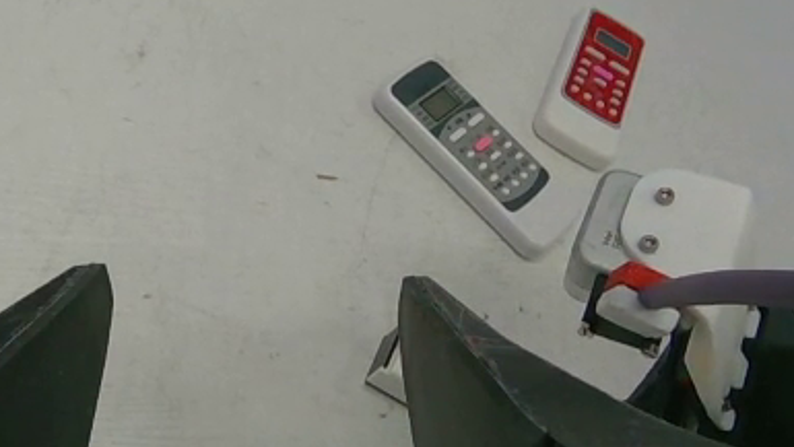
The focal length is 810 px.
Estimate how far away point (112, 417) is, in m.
0.35
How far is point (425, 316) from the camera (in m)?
0.12
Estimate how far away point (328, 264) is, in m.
0.42
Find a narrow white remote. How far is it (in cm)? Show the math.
Pixel: (473, 151)
Edge pixels: (402, 76), (559, 233)
Apparent span = √((559 − 402)² + (233 − 76)²) = 222 px
Real span ≈ 12.6 cm
Distance = focal length × real span / apparent span = 810 × 12.6 / 222 = 46.0 cm
